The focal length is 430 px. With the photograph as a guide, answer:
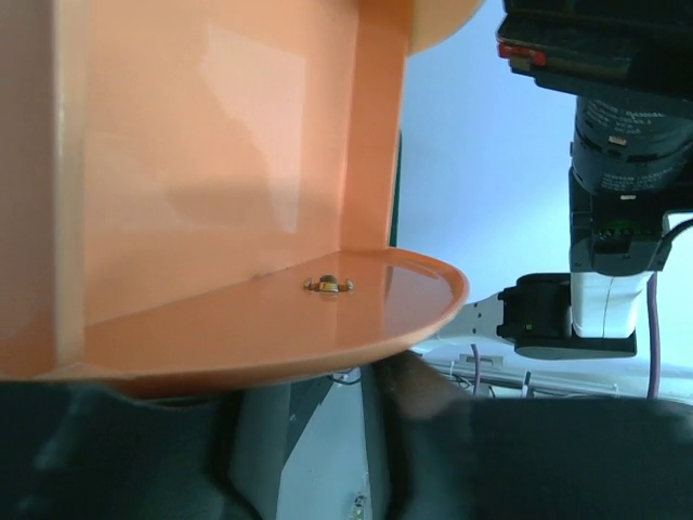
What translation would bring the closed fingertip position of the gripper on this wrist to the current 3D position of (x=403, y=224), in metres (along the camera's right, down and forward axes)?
(0.136, -0.103, 0.801)

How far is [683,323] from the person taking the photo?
0.763 m

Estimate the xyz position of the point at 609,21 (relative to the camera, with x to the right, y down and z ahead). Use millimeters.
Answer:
(92, -84, 146)

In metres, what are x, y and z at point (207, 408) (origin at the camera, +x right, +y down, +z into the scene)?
(-0.021, 0.022, 0.065)

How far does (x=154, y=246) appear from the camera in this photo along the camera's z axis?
0.138 meters

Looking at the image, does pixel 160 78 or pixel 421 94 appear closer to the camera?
pixel 160 78

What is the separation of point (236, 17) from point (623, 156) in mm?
193

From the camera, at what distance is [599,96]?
6.50 inches

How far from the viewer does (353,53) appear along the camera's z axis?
21.9cm

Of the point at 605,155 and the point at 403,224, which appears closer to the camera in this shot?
the point at 605,155

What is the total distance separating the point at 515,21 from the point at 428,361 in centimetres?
93.5

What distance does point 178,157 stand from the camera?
142 mm

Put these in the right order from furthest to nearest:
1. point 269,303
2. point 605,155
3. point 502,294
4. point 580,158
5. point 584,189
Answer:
1. point 502,294
2. point 584,189
3. point 580,158
4. point 605,155
5. point 269,303

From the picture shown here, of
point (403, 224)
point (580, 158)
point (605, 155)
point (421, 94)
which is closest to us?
point (605, 155)

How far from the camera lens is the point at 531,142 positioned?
80.3 cm

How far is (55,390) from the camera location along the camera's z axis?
37 millimetres

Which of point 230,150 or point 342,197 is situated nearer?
point 230,150

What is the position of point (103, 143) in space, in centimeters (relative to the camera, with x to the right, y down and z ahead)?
(-6.8, -3.3, 11.8)

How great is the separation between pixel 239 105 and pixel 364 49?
9.1 cm

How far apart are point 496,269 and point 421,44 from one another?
77.5 cm

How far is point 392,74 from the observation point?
21.6 centimetres

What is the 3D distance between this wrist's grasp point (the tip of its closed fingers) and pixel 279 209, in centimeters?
6.3

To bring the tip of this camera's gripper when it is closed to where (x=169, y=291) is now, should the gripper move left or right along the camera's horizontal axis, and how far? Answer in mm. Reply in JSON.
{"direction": "left", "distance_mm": 54}

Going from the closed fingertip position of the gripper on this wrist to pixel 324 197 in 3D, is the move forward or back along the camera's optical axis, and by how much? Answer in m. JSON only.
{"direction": "forward", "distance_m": 0.067}

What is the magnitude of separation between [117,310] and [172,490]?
84 mm

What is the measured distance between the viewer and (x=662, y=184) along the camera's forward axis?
0.233 metres

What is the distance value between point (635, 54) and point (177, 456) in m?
0.183
